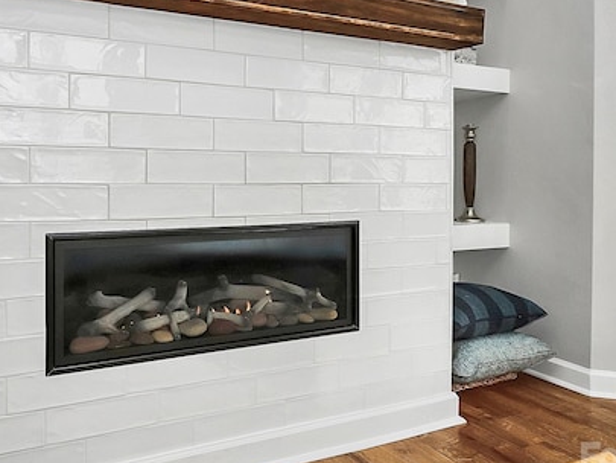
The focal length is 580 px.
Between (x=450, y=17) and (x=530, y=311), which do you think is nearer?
(x=450, y=17)

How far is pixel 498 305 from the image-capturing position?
2.60 metres

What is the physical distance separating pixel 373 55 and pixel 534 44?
1.17m

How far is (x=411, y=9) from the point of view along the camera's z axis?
190 cm

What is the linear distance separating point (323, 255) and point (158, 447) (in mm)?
765

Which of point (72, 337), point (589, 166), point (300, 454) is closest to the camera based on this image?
point (72, 337)

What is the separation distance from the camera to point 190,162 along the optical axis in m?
1.63

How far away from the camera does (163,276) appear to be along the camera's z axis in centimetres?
166

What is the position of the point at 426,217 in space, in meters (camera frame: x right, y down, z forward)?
(0.42, -0.06, 2.14)

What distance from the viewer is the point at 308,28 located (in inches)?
69.9

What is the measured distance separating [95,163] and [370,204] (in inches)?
36.9

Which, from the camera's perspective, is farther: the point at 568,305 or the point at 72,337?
the point at 568,305

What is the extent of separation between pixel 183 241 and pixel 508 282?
1890mm

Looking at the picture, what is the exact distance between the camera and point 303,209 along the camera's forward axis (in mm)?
1857

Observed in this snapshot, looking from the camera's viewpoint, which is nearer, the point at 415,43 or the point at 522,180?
the point at 415,43

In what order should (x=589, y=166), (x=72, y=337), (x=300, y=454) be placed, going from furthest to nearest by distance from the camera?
(x=589, y=166) > (x=300, y=454) > (x=72, y=337)

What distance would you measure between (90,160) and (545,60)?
214 centimetres

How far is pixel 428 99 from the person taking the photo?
210cm

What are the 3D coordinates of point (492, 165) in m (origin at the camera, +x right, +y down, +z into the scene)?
(0.93, -0.34, 3.02)

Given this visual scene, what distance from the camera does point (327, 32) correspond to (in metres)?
1.84

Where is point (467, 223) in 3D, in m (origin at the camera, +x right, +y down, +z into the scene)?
(0.76, -0.05, 2.88)

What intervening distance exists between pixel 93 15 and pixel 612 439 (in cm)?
217

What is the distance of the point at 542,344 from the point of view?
267 centimetres
